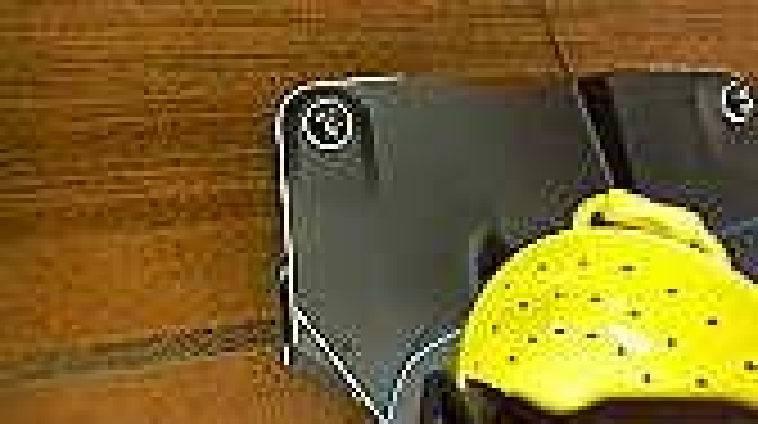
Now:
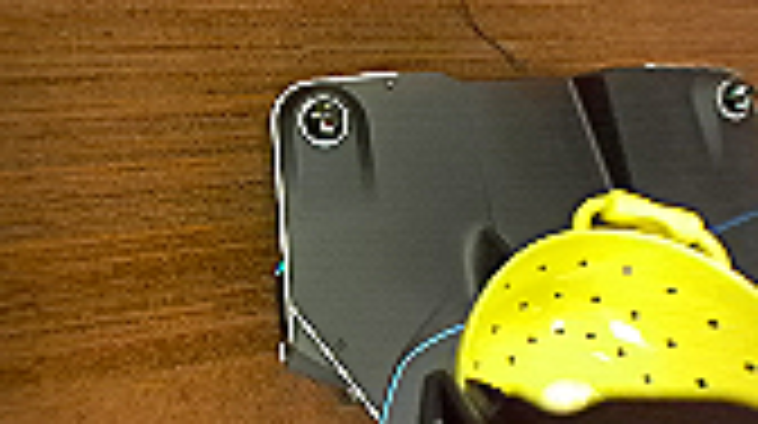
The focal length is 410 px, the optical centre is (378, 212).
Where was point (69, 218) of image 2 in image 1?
[67, 81]
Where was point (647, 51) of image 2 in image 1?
out of view
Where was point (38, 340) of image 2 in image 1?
[36, 194]
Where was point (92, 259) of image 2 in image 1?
[89, 120]
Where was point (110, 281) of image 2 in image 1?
[106, 142]
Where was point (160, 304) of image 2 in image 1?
[154, 166]
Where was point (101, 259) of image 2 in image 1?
[97, 121]
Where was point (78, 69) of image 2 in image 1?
out of view
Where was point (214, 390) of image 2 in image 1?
[207, 250]
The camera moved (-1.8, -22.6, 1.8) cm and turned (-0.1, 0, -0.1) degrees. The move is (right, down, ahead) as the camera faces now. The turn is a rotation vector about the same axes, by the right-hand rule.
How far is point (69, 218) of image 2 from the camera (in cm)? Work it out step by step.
In image 1: (67, 81)
Lens distortion: small
Without the rotation = (67, 81) rotated by (0.1, 0, 0.1) degrees = (67, 80)
Parallax in y = 80 - 218 = -138 px
Pixels from centre = 80 - 212 = -132 px
Depth = (focal length × move down - pixels from centre × move ahead) / parallax = (410 × (-22.6) - (-132) × 1.8) / (-138) = (-9266 - (-237.6)) / (-138) = -9028.4 / (-138) = 65.4 cm
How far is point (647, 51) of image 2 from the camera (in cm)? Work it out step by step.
In image 1: out of view, so can't triangulate
Estimated depth ≈ 87.7 cm
